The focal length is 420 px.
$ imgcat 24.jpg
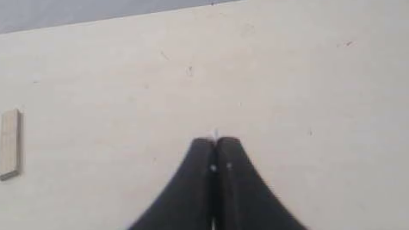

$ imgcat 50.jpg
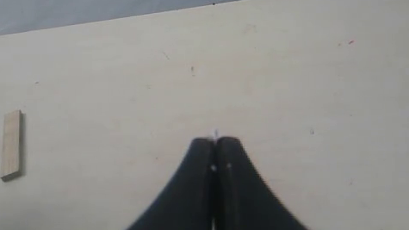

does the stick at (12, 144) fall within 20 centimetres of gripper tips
no
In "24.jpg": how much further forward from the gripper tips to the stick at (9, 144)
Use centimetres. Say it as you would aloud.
thirty centimetres
